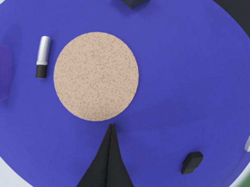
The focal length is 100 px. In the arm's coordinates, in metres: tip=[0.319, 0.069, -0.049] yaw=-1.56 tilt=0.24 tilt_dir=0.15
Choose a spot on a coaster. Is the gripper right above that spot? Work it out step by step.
Coaster: pixel (96, 76)
Spot straight below the gripper: (113, 127)
Gap right in the image ≈ -0.015 m
Gap up in the image ≈ 0.057 m
Image right, in the arm's axes = (cos(yaw), sin(yaw)) = (cos(-1.56), sin(-1.56)) = (0.011, -1.000)
Image up, in the arm's axes = (-sin(yaw), cos(yaw)) = (1.000, 0.011)
Move = gap right × image right + gap up × image up = -0.015 × (0.011, -1.000) + 0.057 × (1.000, 0.011) = (0.057, 0.016) m
Goal = tip + move = (0.319, 0.069) + (0.057, 0.016) = (0.376, 0.085) m
Length of the move = √(0.057² + 0.016²) = 0.059 m
Lined up (within 0.02 m)? 0.059 ≥ 0.02, so no
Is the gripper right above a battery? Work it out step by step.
Battery: pixel (43, 57)
Spot straight below the gripper: (113, 127)
Gap right in the image ≈ -0.080 m
Gap up in the image ≈ 0.083 m
Image right, in the arm's axes = (cos(yaw), sin(yaw)) = (cos(-1.56), sin(-1.56)) = (0.011, -1.000)
Image up, in the arm's axes = (-sin(yaw), cos(yaw)) = (1.000, 0.011)
Move = gap right × image right + gap up × image up = -0.080 × (0.011, -1.000) + 0.083 × (1.000, 0.011) = (0.082, 0.081) m
Goal = tip + move = (0.319, 0.069) + (0.082, 0.081) = (0.401, 0.150) m
Length of the move = √(0.082² + 0.081²) = 0.115 m
Lined up (within 0.02 m)? 0.115 ≥ 0.02, so no
